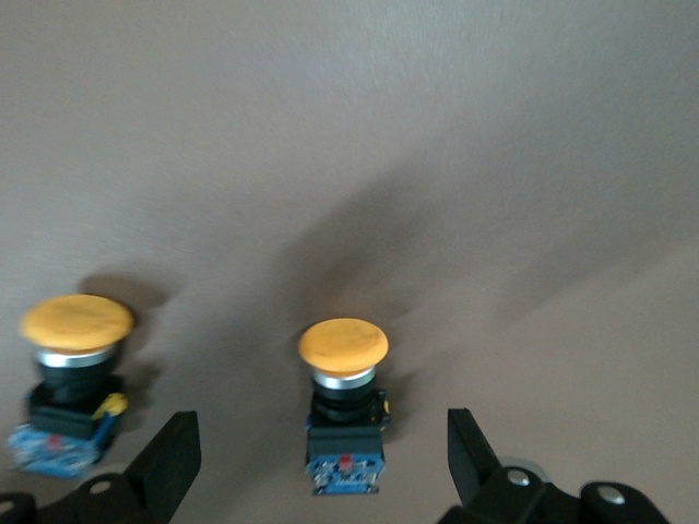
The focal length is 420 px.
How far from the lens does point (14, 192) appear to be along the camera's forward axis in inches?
7.09

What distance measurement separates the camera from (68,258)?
190 mm

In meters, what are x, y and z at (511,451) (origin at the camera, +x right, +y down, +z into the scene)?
(0.087, 0.103, 0.229)

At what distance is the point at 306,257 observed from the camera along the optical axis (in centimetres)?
19.3

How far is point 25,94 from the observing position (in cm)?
16.8

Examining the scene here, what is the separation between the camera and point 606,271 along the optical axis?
0.20 m

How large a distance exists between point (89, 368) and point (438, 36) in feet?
0.65

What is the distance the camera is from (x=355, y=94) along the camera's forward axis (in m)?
0.17

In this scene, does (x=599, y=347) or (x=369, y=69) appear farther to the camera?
(x=599, y=347)

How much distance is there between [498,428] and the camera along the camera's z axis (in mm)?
224

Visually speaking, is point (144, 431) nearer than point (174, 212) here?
No

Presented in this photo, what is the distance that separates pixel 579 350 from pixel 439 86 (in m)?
0.15

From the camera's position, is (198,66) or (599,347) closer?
(198,66)

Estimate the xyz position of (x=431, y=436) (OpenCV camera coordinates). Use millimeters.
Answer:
(43, 92, 225)

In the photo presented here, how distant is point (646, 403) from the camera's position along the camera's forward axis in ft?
0.73

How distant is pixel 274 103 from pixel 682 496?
12.08 inches

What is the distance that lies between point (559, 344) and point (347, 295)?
0.11 metres

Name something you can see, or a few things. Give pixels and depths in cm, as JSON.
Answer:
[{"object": "yellow button", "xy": [344, 405], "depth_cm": 18.8}]
